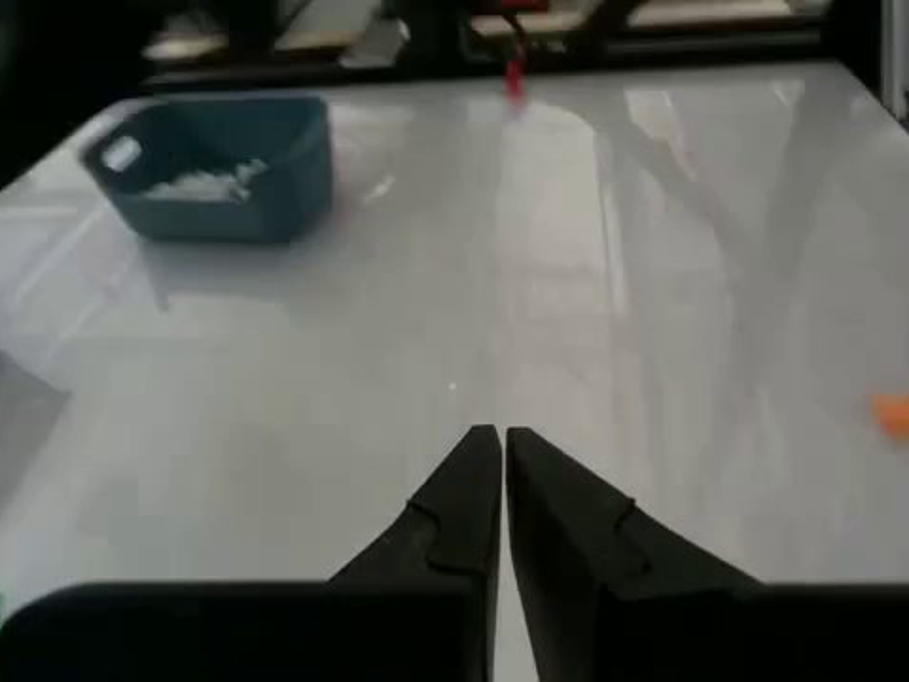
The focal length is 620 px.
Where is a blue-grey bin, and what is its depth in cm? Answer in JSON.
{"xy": [186, 135], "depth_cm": 44.6}
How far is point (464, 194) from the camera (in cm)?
41.6
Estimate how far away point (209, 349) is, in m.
0.33
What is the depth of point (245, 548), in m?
0.24
